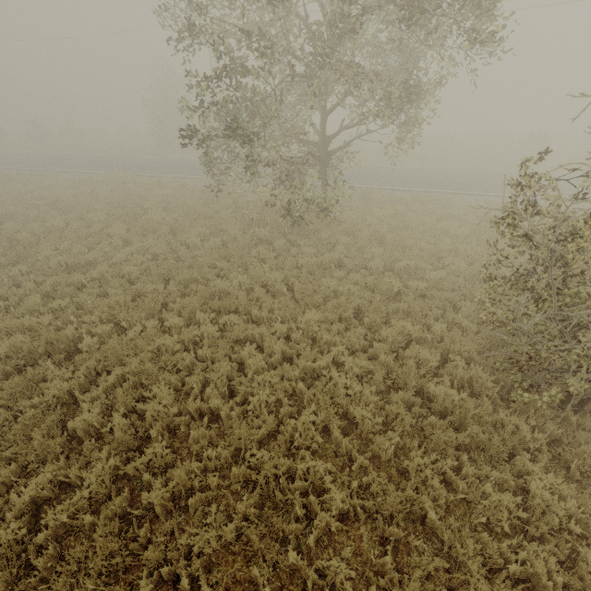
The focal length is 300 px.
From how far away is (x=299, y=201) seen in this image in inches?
381

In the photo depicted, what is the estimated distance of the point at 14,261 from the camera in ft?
33.7

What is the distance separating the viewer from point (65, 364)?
6.60m

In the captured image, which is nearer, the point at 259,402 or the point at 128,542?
the point at 128,542

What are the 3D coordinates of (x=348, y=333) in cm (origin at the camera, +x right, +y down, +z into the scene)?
(126, 91, 700)

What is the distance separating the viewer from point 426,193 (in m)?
17.8

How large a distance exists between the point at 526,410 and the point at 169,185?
20113 millimetres

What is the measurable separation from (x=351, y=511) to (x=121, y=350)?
5.50 m

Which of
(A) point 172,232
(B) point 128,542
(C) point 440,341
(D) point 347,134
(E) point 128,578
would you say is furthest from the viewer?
(D) point 347,134

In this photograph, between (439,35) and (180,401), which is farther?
(439,35)

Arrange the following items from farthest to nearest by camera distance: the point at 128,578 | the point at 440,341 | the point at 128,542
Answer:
1. the point at 440,341
2. the point at 128,542
3. the point at 128,578

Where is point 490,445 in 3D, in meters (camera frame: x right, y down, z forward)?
(3.21, 2.47, 4.86)

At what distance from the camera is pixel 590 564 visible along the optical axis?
353 centimetres

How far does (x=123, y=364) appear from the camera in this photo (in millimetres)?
6582

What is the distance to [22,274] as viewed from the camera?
32.4 ft

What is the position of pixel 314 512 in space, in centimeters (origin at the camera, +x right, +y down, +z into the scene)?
(26, 302, 412)

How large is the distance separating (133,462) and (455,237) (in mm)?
12517

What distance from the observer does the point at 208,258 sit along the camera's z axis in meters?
10.2

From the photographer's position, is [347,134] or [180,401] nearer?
[180,401]

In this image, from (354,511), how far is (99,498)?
3.74m

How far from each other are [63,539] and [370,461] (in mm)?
4509

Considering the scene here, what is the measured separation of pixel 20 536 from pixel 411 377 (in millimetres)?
6275

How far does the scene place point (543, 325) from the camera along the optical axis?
17.5 ft
